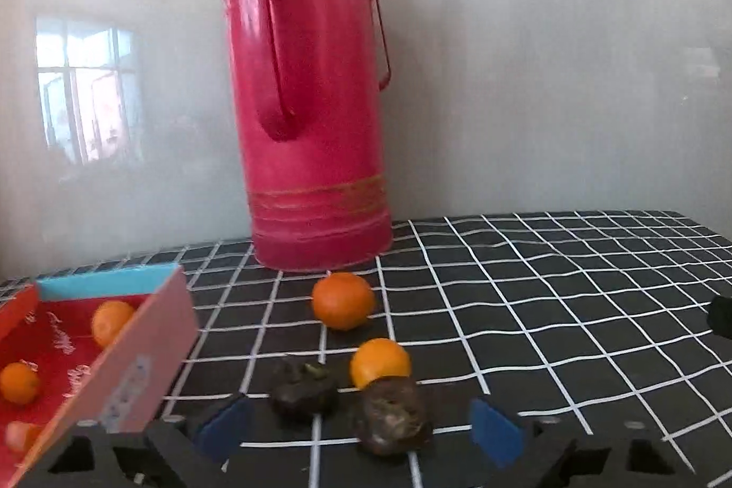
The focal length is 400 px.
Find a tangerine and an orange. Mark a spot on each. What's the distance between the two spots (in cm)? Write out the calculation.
Tangerine: pixel (112, 315), depth ≈ 24.8 cm
Orange: pixel (342, 298), depth ≈ 26.0 cm
Offset in the image plane ≈ 17.0 cm
Depth offset = 26.0 − 24.8 = 1.2 cm
Total distance = √(offset in the image plane² + depth offset²) = √(17.0² + 1.2²) = 17.0 cm
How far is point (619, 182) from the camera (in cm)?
48.5
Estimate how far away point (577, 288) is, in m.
0.303
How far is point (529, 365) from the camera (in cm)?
22.6
